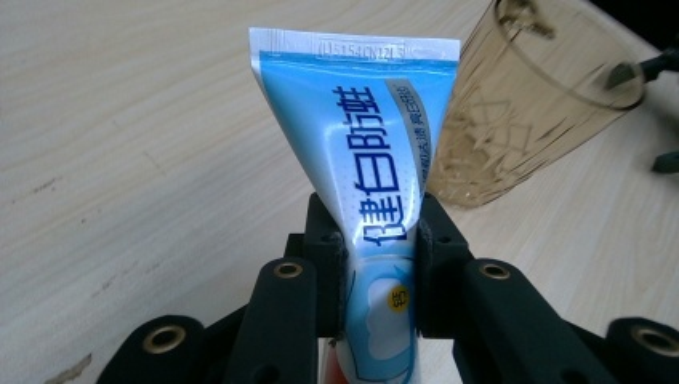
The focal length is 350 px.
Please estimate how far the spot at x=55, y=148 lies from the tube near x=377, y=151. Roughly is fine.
18 cm.
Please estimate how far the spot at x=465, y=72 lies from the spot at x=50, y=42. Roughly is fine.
23 cm.
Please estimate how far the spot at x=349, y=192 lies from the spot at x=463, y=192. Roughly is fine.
15 cm.
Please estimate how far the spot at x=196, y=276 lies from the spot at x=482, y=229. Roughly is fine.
17 cm.
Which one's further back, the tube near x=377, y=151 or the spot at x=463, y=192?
The spot at x=463, y=192.
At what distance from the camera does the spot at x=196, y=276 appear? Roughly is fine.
16 cm.
